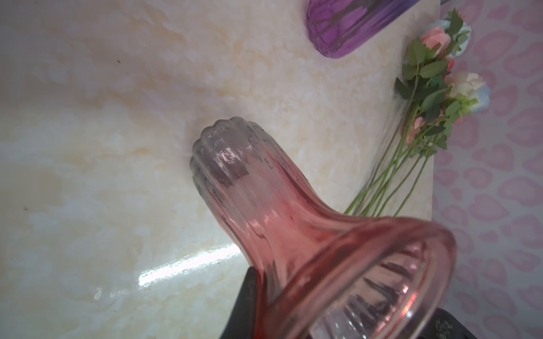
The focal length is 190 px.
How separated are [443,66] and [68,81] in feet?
2.064

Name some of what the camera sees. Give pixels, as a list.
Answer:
- ribbed pink-to-grey glass vase (264,193)

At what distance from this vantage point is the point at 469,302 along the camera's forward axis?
58.2 cm

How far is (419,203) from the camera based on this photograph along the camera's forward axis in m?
0.552

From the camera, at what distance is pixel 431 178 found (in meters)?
0.578

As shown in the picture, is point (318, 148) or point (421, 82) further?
point (421, 82)

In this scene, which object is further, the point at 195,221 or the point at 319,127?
the point at 319,127

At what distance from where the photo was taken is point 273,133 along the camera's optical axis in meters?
0.298

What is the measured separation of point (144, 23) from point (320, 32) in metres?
0.245

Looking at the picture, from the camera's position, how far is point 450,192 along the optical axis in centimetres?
59.8

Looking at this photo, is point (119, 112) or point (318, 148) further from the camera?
point (318, 148)

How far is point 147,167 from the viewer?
0.219 meters

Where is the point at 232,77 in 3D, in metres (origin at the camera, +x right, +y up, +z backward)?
(-0.044, 0.117, -0.260)

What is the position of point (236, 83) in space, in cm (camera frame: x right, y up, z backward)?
(-3.8, 11.1, -26.4)

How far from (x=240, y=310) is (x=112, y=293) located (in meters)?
0.230

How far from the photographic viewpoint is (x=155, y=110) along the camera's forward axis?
21.9 centimetres

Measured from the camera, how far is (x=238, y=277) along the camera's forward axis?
28.2cm

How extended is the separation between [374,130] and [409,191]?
0.224 metres
